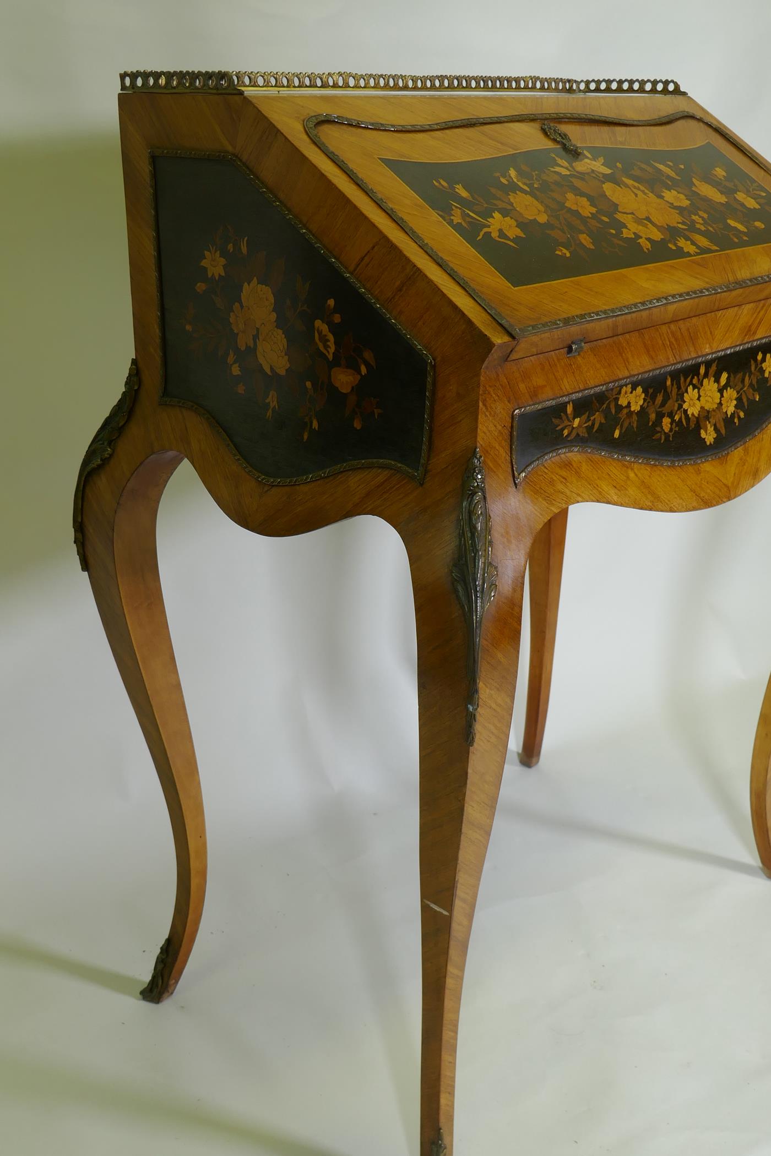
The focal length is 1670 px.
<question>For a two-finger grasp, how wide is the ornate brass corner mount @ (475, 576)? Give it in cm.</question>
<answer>I'd put it at 3.3 centimetres.</answer>
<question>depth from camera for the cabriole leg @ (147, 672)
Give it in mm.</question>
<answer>1678 millimetres, roughly.</answer>
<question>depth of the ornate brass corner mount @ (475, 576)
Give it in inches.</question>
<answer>About 49.9 inches.</answer>
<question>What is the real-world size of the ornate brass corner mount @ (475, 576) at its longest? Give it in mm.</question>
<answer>I make the ornate brass corner mount @ (475, 576) about 227 millimetres.</answer>
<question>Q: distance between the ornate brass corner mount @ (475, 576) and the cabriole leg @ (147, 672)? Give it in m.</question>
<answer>It comes to 0.523 metres.</answer>
